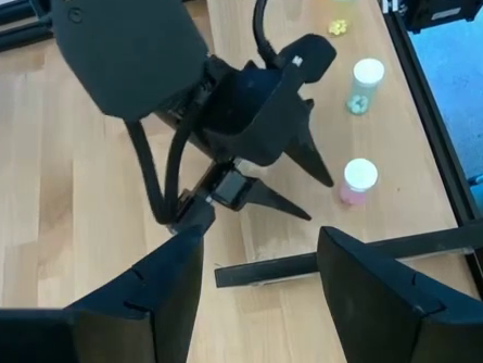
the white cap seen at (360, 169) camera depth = 29.0 centimetres
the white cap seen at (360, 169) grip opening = 2.6 centimetres
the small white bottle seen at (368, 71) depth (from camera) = 31.3 centimetres
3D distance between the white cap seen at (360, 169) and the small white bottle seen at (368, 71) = 9.3 centimetres
